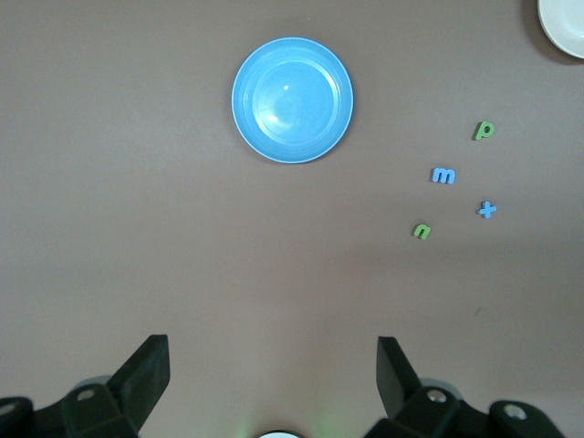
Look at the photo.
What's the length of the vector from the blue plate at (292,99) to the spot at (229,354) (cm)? Approximately 49.0 cm.
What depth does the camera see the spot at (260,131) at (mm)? Approximately 604 mm.
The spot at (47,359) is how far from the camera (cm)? Approximately 69.6 cm.
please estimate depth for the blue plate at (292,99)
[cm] Approximately 59.7 cm.
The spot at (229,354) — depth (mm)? Approximately 686 mm.
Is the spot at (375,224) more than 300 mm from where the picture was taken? Yes.
